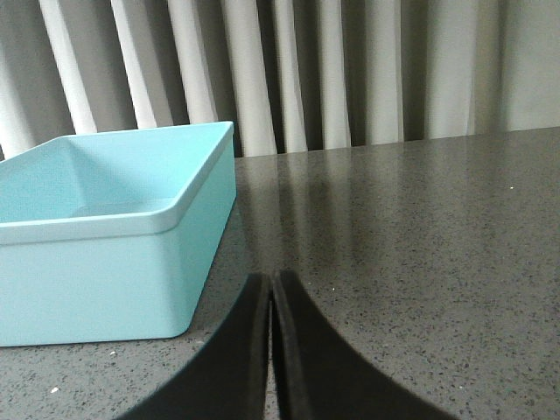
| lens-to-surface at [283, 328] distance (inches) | 3 |
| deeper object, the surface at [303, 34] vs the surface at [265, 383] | surface at [303, 34] |
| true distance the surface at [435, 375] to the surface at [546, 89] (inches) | 25 |
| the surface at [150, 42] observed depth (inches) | 29 |
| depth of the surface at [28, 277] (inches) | 12 |
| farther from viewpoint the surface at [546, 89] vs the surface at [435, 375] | surface at [546, 89] |
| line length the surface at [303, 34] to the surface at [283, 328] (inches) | 28 |
